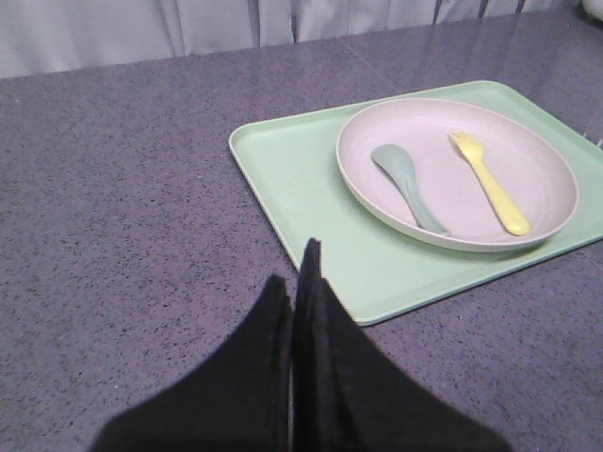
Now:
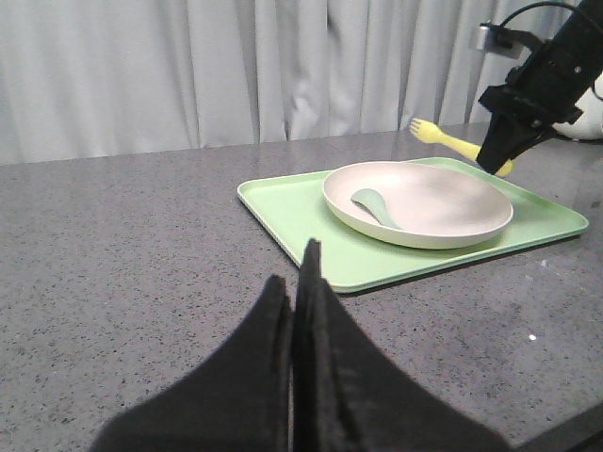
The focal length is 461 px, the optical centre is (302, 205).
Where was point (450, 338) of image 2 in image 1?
[488, 400]
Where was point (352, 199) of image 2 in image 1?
[373, 158]
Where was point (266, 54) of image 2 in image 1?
out of view
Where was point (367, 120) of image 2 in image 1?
[397, 10]
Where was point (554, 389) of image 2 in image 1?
out of view
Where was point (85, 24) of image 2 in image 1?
out of view
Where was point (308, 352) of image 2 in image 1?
on the gripper
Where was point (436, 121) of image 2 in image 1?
[480, 10]
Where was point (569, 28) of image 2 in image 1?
out of view
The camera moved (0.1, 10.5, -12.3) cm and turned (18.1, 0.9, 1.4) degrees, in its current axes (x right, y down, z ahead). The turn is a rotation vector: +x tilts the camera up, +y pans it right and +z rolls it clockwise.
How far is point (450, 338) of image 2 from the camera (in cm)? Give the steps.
Match in image 1: (488, 400)
Lens distortion: small
Corrected for the turn = (488, 400) rotated by (-18.1, -0.9, -1.4) degrees = (527, 598)
Disparity in y = 598 - 338 = 260 px
Pixels from centre = 598 - 205 = 393 px
Depth = (focal length * move down - pixels from centre * move ahead) / disparity = (461 * 10.5 - 393 * (-12.3)) / 260 = (4840.5 - (-4833.9)) / 260 = 9674.4 / 260 = 37.2 cm
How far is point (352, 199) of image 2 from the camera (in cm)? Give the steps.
Match in image 1: (373, 158)
Lens distortion: small
Corrected for the turn = (373, 158) rotated by (-18.1, -0.9, -1.4) degrees = (367, 304)
Disparity in y = 304 - 199 = 105 px
Pixels from centre = 304 - 205 = 99 px
Depth = (focal length * move down - pixels from centre * move ahead) / disparity = (461 * 10.5 - 99 * (-12.3)) / 105 = (4840.5 - (-1217.7)) / 105 = 6058.2 / 105 = 57.7 cm
